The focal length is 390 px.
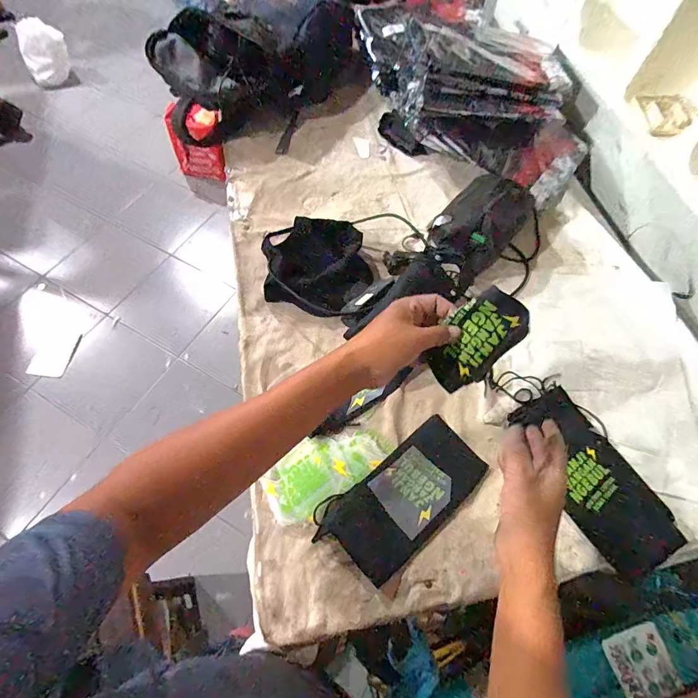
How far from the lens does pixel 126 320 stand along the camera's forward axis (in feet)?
5.465

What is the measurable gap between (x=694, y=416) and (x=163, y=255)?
6.069 ft

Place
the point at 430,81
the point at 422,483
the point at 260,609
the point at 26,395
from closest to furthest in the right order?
the point at 260,609
the point at 422,483
the point at 430,81
the point at 26,395

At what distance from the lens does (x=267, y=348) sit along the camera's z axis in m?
0.604

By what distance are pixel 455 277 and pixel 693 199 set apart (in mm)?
327

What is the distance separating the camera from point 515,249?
0.717 metres

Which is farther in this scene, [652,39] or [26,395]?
[26,395]

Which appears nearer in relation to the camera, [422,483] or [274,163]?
[422,483]

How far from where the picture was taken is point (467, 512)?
0.492m

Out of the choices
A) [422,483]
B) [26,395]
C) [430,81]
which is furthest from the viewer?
[26,395]

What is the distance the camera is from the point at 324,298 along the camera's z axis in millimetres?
646

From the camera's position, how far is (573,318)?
66.9cm

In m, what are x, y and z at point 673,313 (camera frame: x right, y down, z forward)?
(0.525, -0.058, 0.627)

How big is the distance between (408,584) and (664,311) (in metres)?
0.591

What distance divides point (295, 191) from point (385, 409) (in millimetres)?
498

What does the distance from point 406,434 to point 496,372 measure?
0.557 ft

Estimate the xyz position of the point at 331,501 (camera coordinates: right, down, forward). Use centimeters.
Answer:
(-2.2, 19.1, 48.4)

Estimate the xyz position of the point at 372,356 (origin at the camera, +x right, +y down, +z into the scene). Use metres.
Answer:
(0.022, 0.007, 0.362)

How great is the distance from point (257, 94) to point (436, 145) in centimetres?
40.4

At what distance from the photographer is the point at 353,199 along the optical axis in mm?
788

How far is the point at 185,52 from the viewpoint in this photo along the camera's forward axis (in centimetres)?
81.3

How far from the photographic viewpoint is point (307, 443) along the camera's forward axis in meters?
0.526

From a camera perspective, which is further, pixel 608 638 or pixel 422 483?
pixel 608 638
